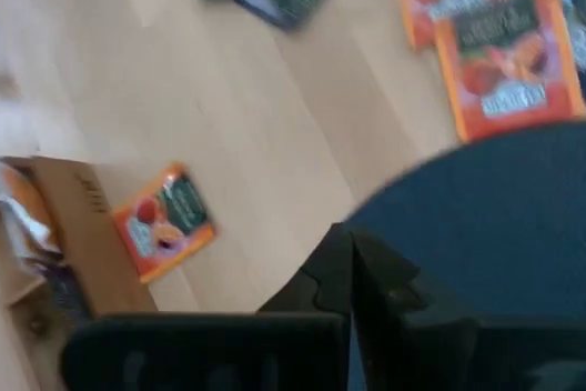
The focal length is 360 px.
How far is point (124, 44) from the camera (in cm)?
29.5
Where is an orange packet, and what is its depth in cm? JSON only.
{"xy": [164, 226], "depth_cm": 26.9}
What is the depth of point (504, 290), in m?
0.199
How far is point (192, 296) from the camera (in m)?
0.262
